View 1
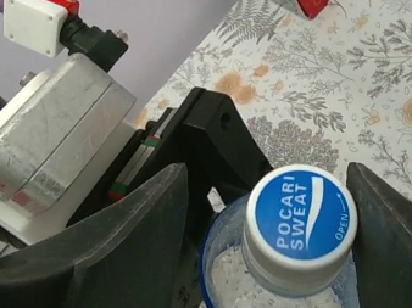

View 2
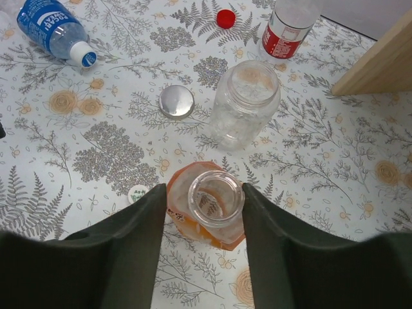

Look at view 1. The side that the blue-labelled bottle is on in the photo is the right.
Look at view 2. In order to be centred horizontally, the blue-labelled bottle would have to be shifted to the right.
